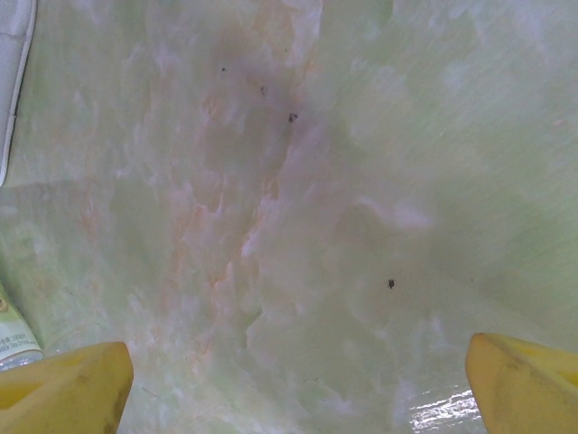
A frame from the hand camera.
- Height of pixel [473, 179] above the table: 0.0 cm
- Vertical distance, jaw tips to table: 4.7 cm
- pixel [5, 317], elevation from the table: 2.0 cm
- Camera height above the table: 11.4 cm
